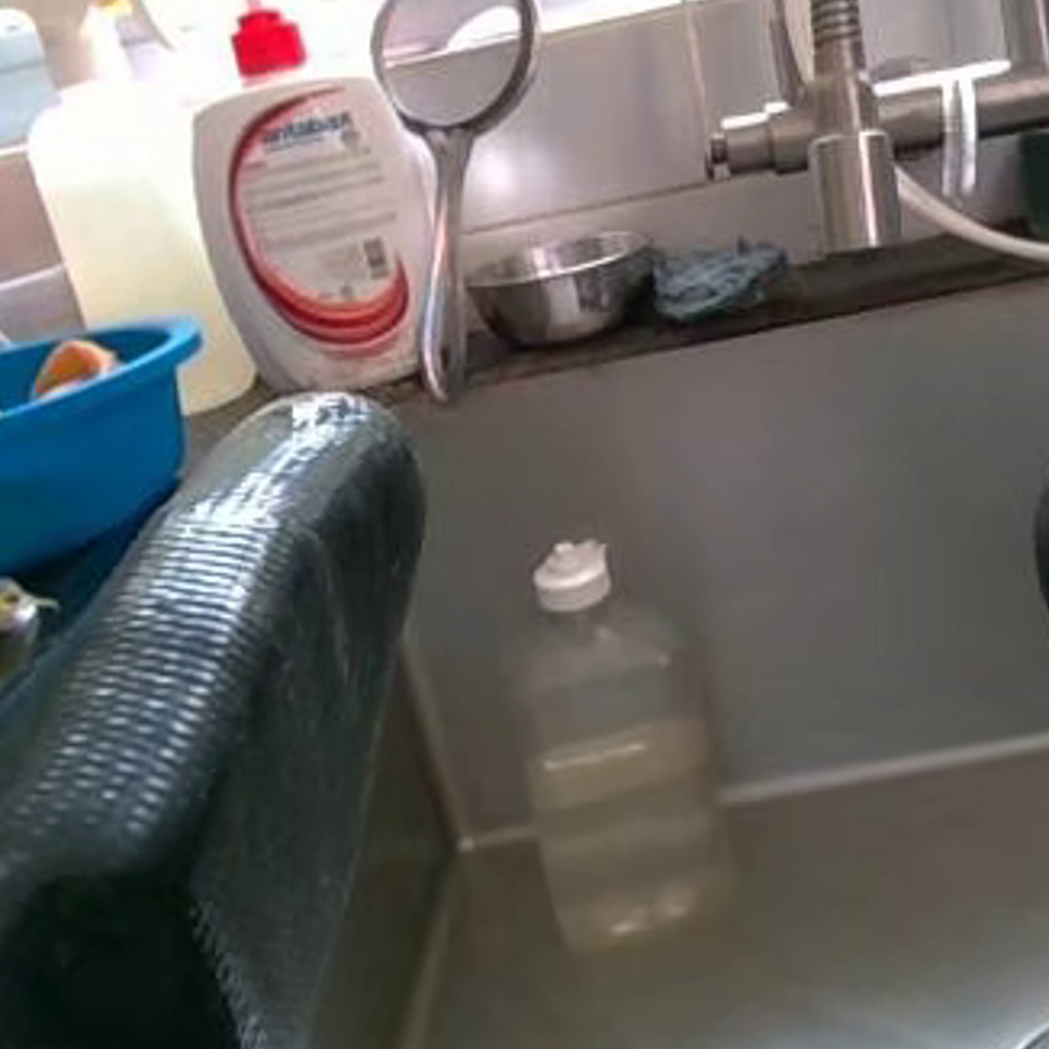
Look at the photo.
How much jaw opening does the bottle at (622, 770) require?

8 cm

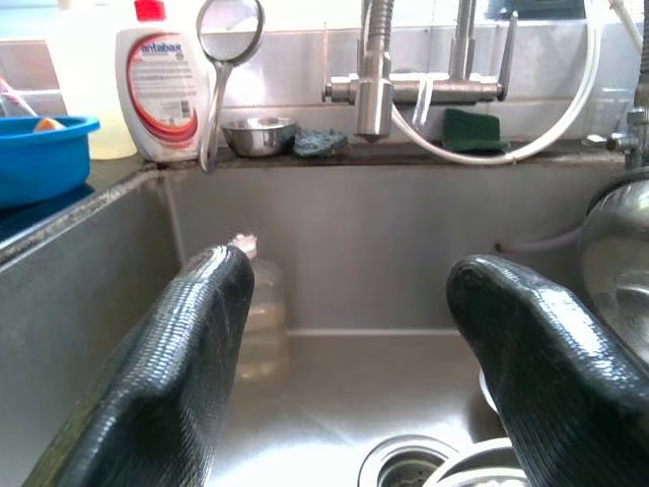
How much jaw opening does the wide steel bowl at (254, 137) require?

7 cm

